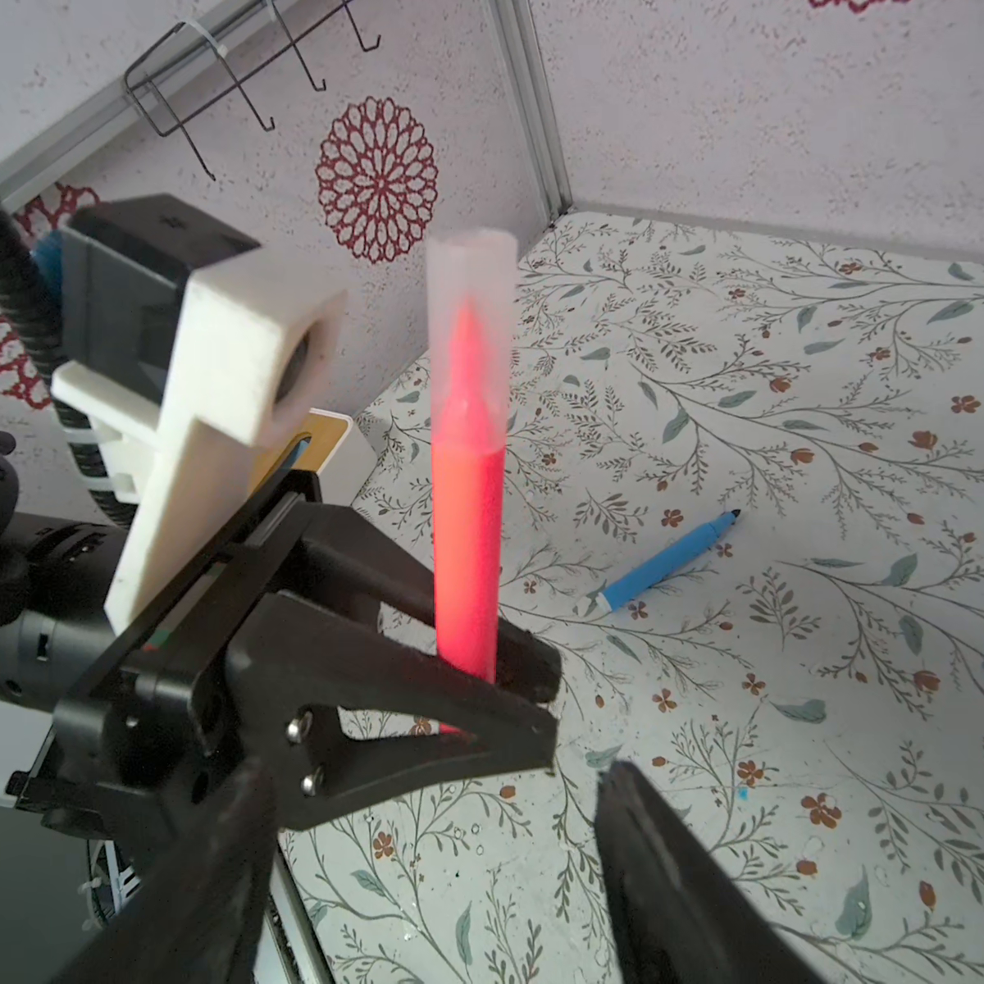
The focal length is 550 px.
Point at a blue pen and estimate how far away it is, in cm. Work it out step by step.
Location: (666, 567)
Edge pixels: (607, 601), (737, 516)
Size in pixels = √((737 - 607)² + (601 - 516)²) = 155 px
Real size ≈ 11.4 cm
Depth = focal length · real size / size in pixels = 550 · 11.4 / 155 = 40.5 cm
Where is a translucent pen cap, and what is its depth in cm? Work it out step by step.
Location: (471, 341)
Edge pixels: (429, 337), (512, 337)
Size in pixels = 512 - 429 = 83 px
Real size ≈ 1.5 cm
Depth = focal length · real size / size in pixels = 550 · 1.5 / 83 = 9.9 cm
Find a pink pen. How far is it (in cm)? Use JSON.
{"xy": [466, 546], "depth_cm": 11.7}
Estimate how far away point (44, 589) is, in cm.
15.3
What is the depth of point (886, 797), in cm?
29.3
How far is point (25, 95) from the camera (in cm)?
46.6
